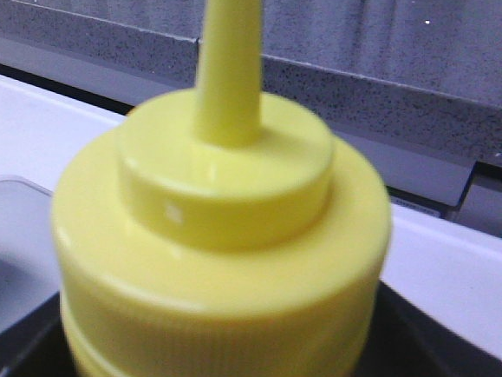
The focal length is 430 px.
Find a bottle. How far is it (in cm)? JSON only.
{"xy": [221, 227], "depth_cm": 6.1}
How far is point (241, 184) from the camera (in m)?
0.061
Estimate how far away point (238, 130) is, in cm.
6.6
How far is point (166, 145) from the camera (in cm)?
6.7
